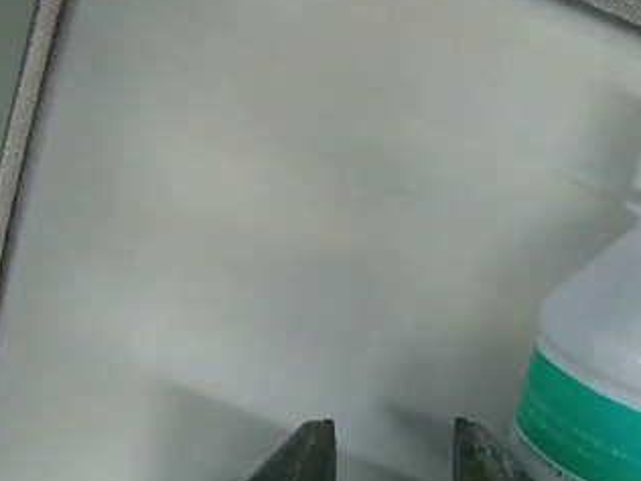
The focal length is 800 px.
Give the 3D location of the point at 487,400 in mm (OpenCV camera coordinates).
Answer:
(37, 35, 170)

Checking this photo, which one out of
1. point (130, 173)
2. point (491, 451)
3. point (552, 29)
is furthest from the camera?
point (130, 173)

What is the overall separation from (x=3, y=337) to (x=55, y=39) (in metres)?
0.07

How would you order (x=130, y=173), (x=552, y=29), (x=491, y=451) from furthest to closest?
(x=130, y=173) → (x=552, y=29) → (x=491, y=451)

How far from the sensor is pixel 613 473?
4.69 inches

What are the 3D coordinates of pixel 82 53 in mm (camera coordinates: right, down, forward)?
(-49, -38, 177)

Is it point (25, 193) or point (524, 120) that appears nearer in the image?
point (524, 120)

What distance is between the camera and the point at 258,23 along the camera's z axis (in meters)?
0.17

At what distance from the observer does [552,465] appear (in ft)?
0.41

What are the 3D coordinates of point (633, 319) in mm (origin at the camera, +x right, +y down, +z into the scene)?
(49, 12, 119)

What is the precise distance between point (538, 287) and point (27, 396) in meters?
0.12

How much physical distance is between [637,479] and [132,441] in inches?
4.72

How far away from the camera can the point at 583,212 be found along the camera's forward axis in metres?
0.16

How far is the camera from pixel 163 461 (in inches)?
7.49

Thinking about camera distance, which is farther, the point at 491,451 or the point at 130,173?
the point at 130,173

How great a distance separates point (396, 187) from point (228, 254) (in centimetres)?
4.0

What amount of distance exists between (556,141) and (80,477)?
13.7cm

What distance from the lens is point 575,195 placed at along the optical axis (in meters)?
0.16

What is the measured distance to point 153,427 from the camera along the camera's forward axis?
0.620 feet

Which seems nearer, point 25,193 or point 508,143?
point 508,143

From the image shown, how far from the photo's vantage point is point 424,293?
16.9 cm

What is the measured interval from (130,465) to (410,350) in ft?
0.25

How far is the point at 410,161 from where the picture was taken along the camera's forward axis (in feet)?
0.54
